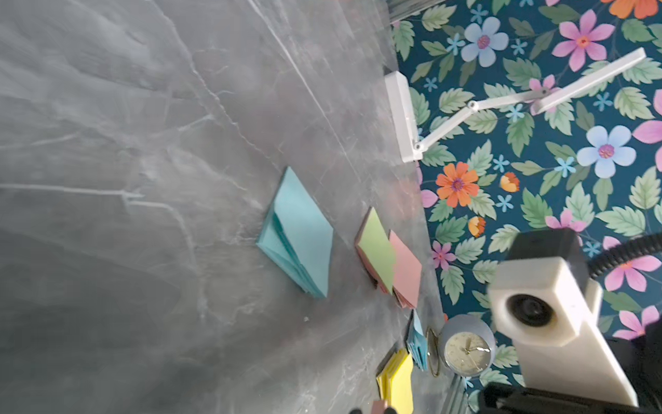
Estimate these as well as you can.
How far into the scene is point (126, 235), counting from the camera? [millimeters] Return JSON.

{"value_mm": 173}

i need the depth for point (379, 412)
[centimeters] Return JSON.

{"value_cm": 8.7}

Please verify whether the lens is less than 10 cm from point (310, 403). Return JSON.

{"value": false}

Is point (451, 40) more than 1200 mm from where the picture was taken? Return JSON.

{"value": false}

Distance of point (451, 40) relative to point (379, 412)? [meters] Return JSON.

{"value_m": 0.766}

